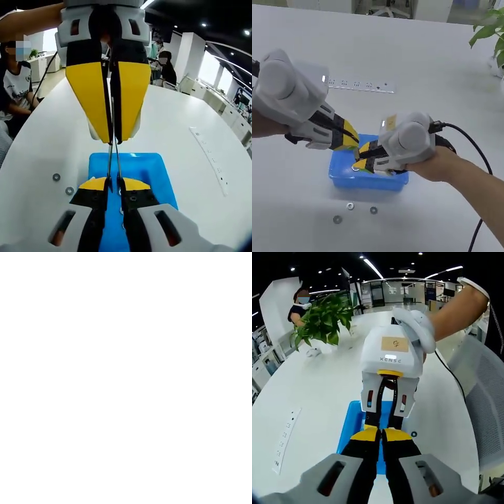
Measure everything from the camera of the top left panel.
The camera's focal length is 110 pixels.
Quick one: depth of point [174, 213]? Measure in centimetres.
about 4.7 centimetres

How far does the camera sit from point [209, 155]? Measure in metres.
about 0.289 metres

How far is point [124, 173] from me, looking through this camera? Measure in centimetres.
about 19.6 centimetres

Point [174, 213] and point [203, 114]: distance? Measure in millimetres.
about 690 millimetres

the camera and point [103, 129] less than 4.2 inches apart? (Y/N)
Y

